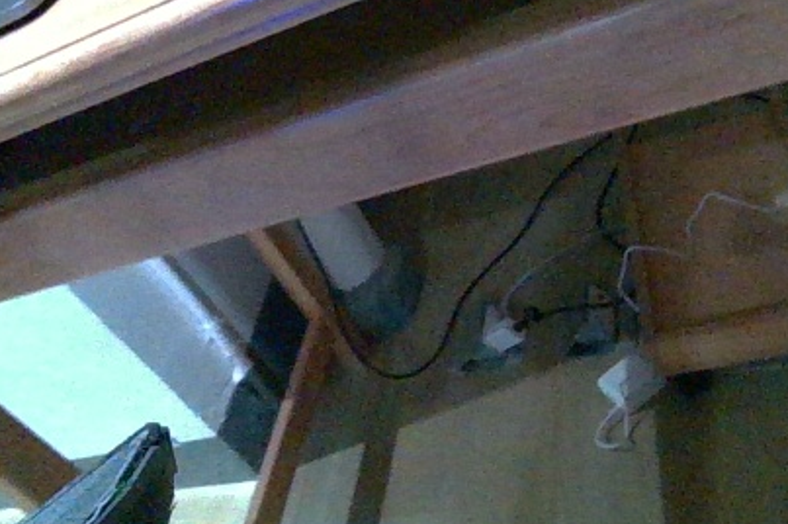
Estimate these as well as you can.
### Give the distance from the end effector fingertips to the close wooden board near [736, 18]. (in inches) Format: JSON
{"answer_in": 8.1}

